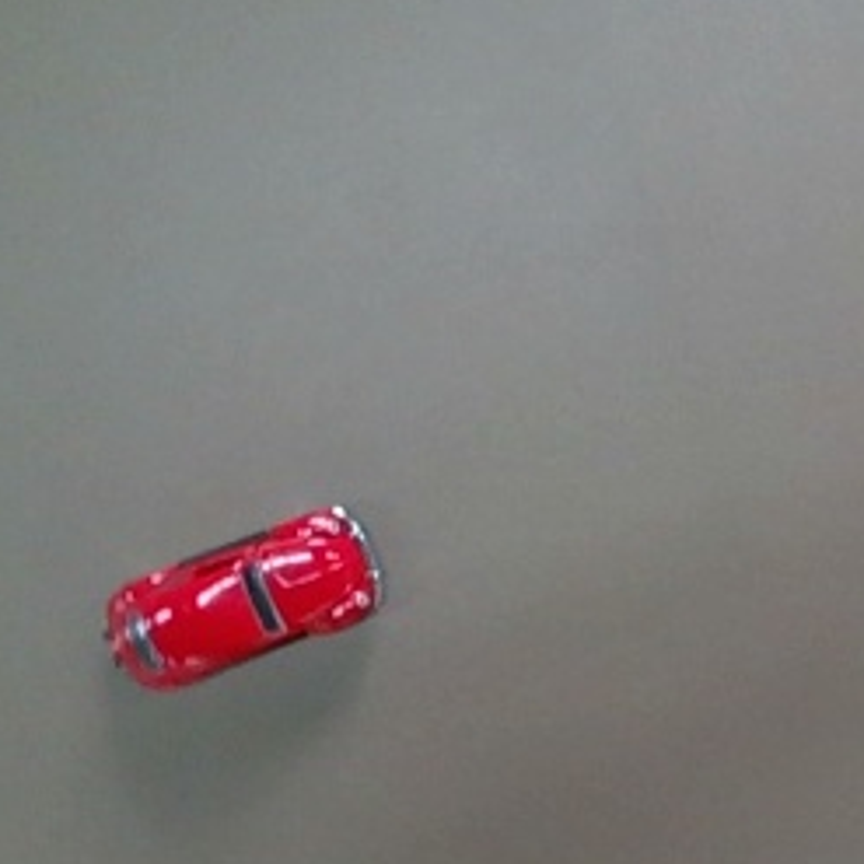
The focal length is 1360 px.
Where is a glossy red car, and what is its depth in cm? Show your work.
Position in the image: (246, 599)
Edges: (109, 649), (372, 554)
Size in the image = sqrt((372 - 109)^2 + (649 - 554)^2) = 280 px
Real size ≈ 10.8 cm
Depth = focal length * real size / size in the image = 1360 * 10.8 / 280 = 52.5 cm
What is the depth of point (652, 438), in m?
0.55
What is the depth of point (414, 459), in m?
0.55
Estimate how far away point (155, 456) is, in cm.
54.6
